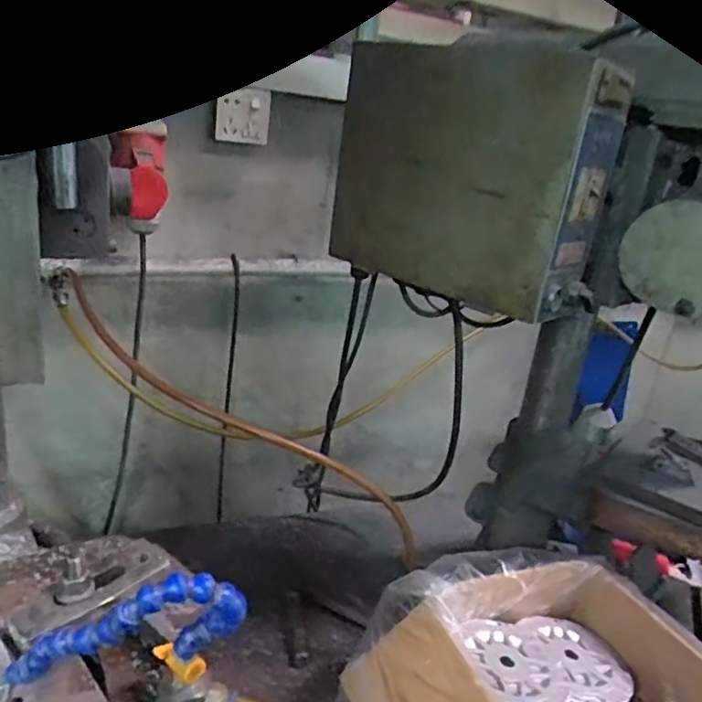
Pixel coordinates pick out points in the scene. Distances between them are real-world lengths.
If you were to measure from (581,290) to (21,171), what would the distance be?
0.565m

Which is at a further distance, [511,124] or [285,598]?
[285,598]

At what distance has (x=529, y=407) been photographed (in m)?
0.882

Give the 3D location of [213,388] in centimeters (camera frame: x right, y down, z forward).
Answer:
(-25.9, 7.0, 117.9)

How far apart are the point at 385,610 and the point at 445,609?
2.91 inches

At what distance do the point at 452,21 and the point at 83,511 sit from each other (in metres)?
1.085

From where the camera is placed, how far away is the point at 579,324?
0.808 m

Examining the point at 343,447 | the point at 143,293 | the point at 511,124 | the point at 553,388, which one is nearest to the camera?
the point at 511,124

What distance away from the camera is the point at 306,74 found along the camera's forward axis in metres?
1.088

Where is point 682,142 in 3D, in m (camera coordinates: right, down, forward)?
(0.367, -0.231, 0.694)

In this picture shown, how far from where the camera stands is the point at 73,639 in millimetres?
334

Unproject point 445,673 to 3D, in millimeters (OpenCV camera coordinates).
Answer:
(93, 315, 613)

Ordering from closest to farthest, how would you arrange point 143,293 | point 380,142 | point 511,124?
1. point 511,124
2. point 380,142
3. point 143,293

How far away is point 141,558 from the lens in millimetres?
497

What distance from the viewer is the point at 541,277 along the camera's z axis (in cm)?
63.1

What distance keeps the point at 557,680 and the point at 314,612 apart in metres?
0.367

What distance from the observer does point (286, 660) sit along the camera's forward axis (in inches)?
33.67

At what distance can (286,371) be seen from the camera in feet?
4.166

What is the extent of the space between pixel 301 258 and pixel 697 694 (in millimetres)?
848

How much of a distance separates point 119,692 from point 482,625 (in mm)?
446

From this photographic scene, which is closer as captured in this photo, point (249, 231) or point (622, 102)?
point (622, 102)

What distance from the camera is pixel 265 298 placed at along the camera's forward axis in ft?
3.896

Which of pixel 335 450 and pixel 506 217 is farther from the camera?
pixel 335 450
